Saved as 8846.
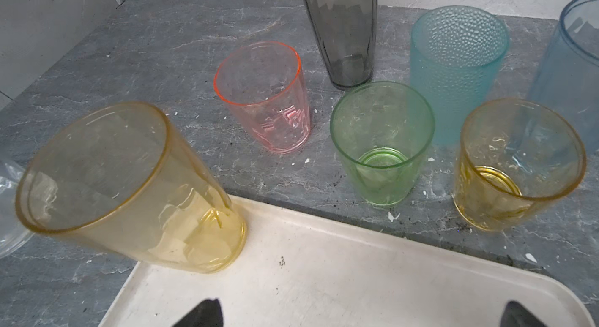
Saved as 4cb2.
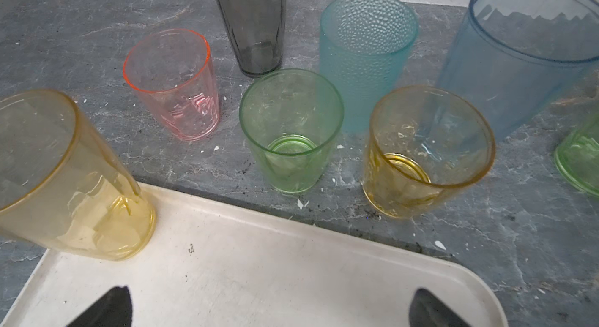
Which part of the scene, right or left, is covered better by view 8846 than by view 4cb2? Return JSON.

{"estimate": "left"}

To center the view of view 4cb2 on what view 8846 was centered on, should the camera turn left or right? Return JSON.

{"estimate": "left"}

